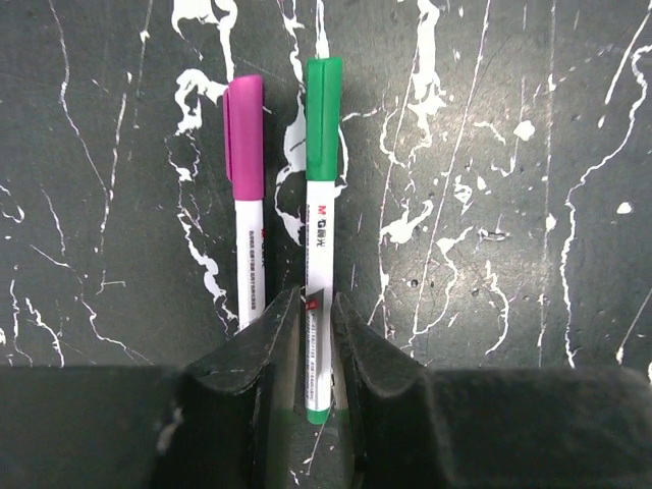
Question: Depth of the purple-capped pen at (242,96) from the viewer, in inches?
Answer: 5.3 inches

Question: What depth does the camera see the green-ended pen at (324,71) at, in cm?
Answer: 12.6 centimeters

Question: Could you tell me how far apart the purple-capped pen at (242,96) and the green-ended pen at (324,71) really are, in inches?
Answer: 1.1 inches

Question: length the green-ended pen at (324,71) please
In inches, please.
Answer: 5.4 inches

